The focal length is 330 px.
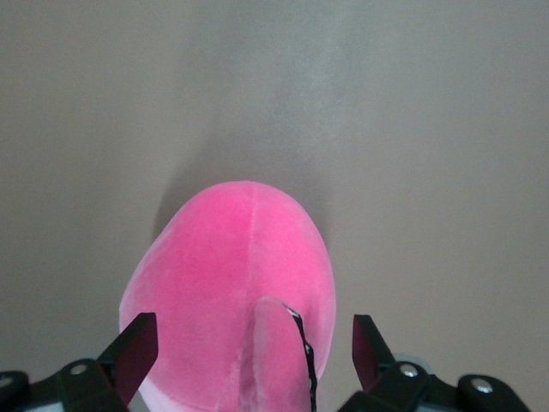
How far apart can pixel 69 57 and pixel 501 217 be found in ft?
1.363

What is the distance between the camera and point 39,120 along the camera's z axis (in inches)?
11.01

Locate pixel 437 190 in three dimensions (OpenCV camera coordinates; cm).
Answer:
(15.1, -1.8, 31.2)

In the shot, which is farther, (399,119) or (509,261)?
(509,261)

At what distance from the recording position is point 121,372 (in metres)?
0.119

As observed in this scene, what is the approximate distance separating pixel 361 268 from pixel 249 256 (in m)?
0.161

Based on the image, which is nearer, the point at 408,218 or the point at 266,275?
the point at 266,275

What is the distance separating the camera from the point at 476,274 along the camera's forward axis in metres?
0.324

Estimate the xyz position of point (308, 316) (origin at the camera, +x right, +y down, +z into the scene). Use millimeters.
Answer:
(18, 61, 190)

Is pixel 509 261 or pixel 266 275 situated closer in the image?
pixel 266 275

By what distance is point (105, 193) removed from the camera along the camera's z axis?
0.953 ft

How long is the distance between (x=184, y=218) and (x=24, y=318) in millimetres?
207

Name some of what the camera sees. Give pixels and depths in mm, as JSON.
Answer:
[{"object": "pink toy", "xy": [232, 292], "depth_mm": 178}]

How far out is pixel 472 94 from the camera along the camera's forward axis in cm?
30.4

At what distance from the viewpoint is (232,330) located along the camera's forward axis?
0.553 ft

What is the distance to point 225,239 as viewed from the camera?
0.197m

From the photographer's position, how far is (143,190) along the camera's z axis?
293 mm

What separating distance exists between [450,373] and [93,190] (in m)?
0.386
